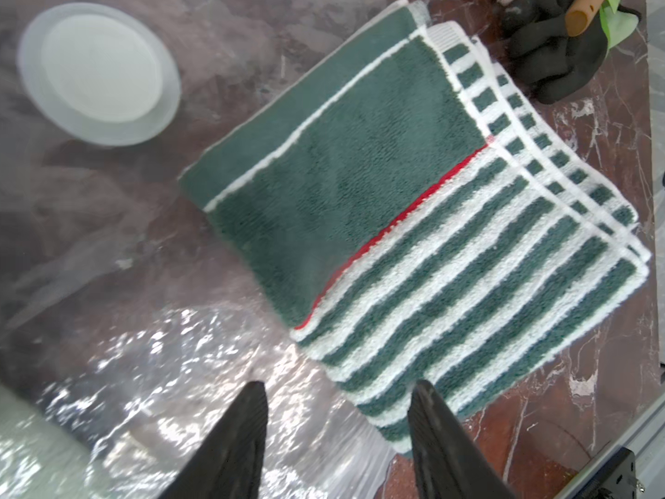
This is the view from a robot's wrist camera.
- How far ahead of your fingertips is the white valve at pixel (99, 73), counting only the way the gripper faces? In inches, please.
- 2.9 in
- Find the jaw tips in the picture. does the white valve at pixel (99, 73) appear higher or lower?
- Higher
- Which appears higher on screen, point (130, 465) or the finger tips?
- The finger tips
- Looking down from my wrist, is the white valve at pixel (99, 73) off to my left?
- Yep
